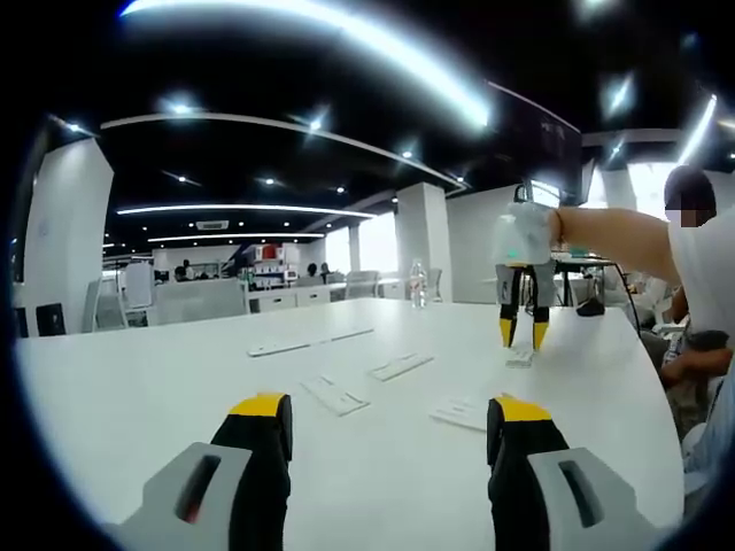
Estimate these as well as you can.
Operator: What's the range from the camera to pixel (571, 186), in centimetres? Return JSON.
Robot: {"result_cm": 87.7}
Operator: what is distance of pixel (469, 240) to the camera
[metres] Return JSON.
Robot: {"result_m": 4.867}
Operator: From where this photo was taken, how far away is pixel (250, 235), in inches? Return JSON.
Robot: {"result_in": 212.3}
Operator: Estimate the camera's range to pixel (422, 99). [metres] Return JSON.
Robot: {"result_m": 2.075}
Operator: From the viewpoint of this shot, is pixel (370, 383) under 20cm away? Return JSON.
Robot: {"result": false}
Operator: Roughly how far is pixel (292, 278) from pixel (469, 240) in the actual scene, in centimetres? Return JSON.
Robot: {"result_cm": 385.8}
